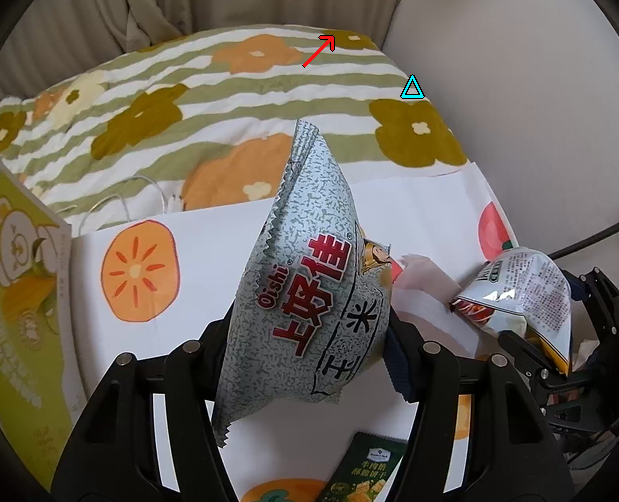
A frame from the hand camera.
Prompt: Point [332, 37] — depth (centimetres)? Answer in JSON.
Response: {"value_cm": 65.1}

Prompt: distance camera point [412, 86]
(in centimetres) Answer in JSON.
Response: {"value_cm": 56.9}

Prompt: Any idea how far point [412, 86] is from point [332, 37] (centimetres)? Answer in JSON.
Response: {"value_cm": 38.7}

